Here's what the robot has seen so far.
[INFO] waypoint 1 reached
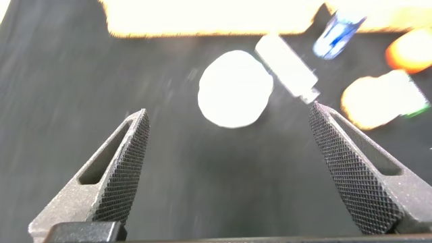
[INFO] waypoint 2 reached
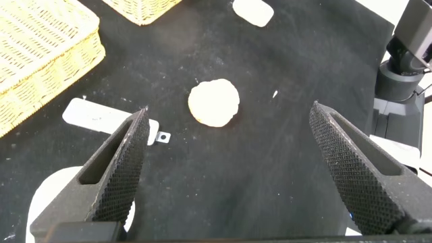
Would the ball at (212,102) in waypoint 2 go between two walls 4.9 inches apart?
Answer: Yep
